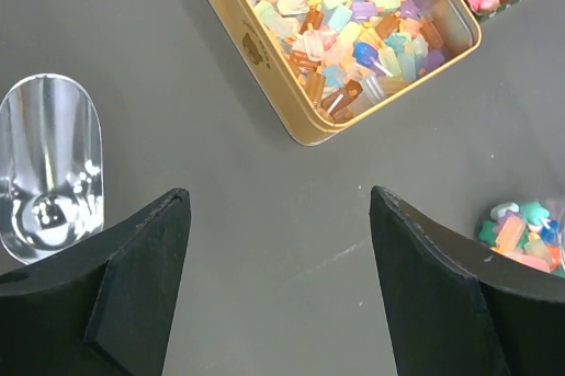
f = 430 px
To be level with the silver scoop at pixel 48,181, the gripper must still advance 6.8 cm.
